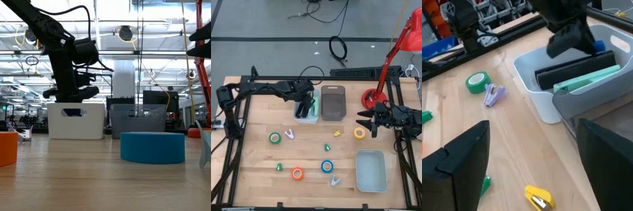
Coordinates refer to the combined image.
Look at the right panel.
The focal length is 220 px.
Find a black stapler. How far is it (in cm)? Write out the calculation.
Position in the image: (575, 69)
Edges: (537, 81), (615, 59)
Span in the image = sqrt((615 - 537)^2 + (81 - 59)^2) = 81 px
Physical span ≈ 14.5 cm
Distance from the camera = focal length * physical span / span in the image = 220 * 14.5 / 81 = 39.4 cm
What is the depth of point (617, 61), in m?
0.408
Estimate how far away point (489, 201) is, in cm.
30.5
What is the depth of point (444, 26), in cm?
261.1
